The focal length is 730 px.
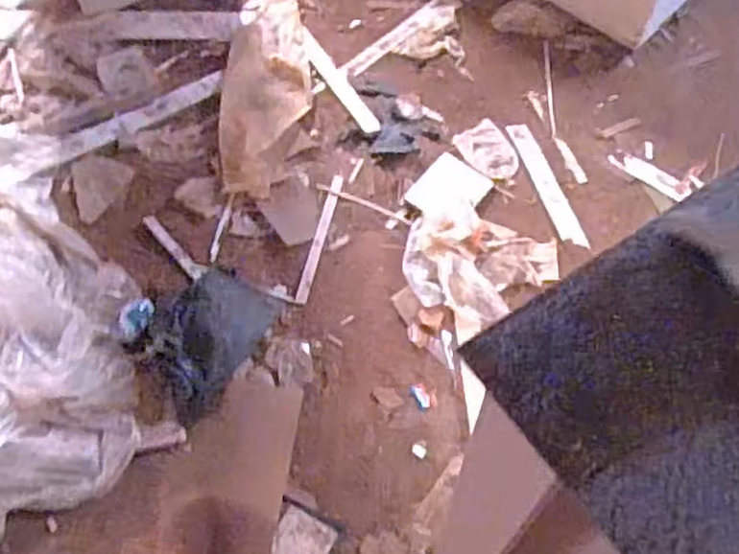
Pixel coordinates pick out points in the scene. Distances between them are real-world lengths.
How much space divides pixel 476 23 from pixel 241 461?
1365mm

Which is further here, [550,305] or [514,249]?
[514,249]

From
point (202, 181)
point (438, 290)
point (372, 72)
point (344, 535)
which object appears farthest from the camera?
point (372, 72)

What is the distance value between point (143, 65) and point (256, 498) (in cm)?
122.3

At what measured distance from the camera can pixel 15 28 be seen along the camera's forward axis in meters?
2.02

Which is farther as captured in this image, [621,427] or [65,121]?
[65,121]

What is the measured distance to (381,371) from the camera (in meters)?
1.51

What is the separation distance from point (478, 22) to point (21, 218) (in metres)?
1.31

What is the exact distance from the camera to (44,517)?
1.38m

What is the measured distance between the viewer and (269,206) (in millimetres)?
1692

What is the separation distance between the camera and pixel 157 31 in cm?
202.3

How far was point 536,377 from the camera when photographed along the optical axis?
0.40 m

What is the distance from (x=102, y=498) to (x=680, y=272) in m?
1.25

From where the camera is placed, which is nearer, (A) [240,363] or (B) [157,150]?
(A) [240,363]

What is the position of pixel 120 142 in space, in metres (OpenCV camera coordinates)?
(-0.634, -0.343, 1.862)

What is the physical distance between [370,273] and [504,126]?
22.58 inches

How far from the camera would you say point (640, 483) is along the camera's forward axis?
1.219 feet

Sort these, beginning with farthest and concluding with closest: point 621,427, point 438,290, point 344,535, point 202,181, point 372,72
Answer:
point 372,72, point 202,181, point 438,290, point 344,535, point 621,427

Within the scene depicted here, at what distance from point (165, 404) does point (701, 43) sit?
1688 mm

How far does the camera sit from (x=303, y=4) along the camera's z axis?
207.8cm

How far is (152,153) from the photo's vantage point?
185.5 cm

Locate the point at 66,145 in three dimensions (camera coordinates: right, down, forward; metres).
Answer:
(-0.752, -0.328, 1.816)

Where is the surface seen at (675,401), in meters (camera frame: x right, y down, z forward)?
(0.165, 0.067, 0.395)
